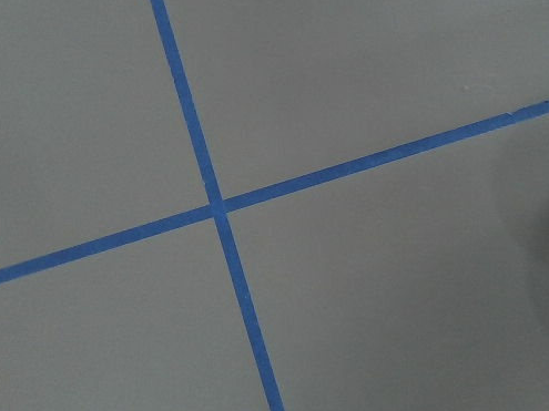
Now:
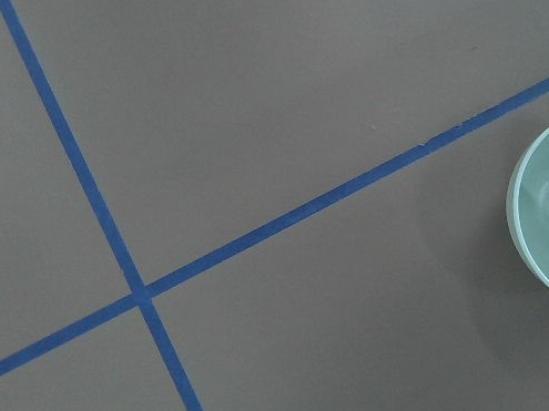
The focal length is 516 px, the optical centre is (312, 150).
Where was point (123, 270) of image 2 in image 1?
[205, 181]
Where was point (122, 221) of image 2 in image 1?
[210, 134]
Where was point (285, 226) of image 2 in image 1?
[365, 168]
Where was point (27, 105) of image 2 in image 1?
[135, 6]
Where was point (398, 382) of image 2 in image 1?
[446, 333]
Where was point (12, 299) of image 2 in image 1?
[95, 190]
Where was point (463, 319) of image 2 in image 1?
[518, 286]
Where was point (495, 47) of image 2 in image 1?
out of view
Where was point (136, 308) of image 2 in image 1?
[212, 219]
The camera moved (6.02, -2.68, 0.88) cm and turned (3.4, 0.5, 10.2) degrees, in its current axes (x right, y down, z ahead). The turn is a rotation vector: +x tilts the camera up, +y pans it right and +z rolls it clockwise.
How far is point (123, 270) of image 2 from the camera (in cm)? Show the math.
Same point in image 1: (205, 181)
Lens distortion: small
With the camera's turn undone = (205, 181) rotated by (-3.4, -0.5, -10.2) degrees = (210, 231)
Shift in x = 210 − 123 = 87 px
Pixels from centre = 210 − 312 = -102 px
Depth = (focal length × move right − pixels from centre × move ahead) ÷ shift = (516 × 6.02 − (-102) × 0.88) ÷ 87 = (3106.32 − (-89.76)) ÷ 87 = 3196.08 ÷ 87 = 36.7 cm
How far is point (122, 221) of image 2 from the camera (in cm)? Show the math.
Same point in image 1: (210, 134)
Lens distortion: small
With the camera's turn undone = (210, 134) rotated by (-3.4, -0.5, -10.2) degrees = (207, 183)
Shift in x = 207 − 122 = 85 px
Pixels from centre = 207 − 312 = -105 px
Depth = (focal length × move right − pixels from centre × move ahead) ÷ shift = (516 × 6.02 − (-105) × 0.88) ÷ 85 = (3106.32 − (-92.4)) ÷ 85 = 3198.72 ÷ 85 = 37.6 cm
